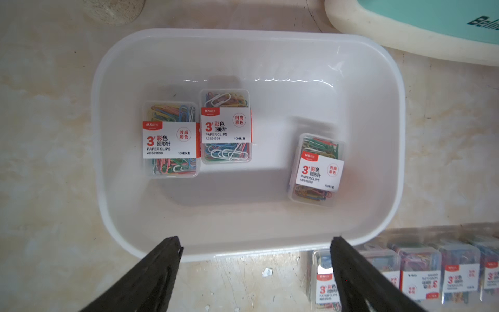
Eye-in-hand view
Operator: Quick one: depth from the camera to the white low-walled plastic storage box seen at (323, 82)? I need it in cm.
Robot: 19.7 cm
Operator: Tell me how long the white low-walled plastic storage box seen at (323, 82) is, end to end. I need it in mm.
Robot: 244 mm
